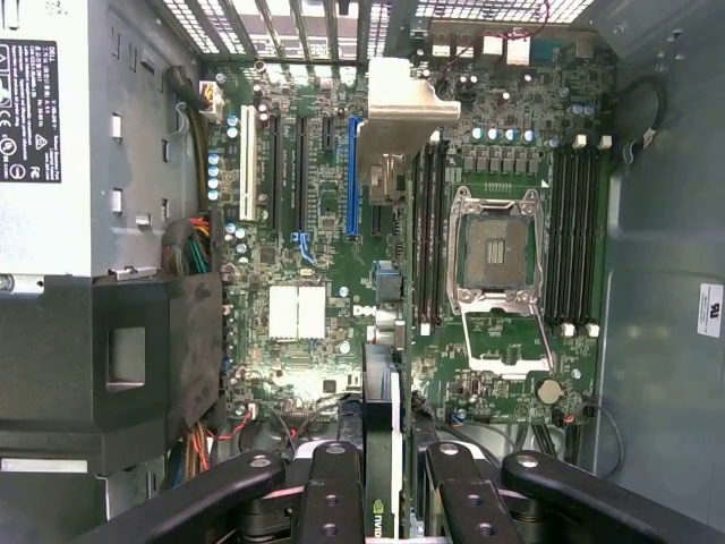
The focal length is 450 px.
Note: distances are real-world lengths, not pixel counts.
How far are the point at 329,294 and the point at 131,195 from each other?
16.2 centimetres

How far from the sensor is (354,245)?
356 mm

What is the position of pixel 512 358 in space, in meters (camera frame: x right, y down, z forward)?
(0.125, 0.067, 0.367)

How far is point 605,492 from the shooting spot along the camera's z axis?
0.086m

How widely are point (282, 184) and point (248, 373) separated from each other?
0.506 feet

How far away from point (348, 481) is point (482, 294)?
0.287m

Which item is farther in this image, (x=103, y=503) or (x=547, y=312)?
(x=547, y=312)

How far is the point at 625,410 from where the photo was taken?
33.0 centimetres

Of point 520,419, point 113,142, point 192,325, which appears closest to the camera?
point 113,142

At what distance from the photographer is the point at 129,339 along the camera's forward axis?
228 mm

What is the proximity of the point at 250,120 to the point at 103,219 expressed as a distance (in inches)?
6.03

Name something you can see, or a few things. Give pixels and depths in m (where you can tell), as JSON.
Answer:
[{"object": "open CPU socket", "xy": [495, 268], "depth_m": 0.358}, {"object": "green motherboard", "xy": [307, 374], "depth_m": 0.362}, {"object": "gpu", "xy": [382, 442]}]

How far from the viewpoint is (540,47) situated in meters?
0.337

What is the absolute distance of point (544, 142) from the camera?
354 millimetres

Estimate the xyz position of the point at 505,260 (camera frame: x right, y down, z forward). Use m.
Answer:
(0.116, -0.014, 0.358)

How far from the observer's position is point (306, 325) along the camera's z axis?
13.99 inches

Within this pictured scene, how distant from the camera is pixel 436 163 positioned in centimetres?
35.2
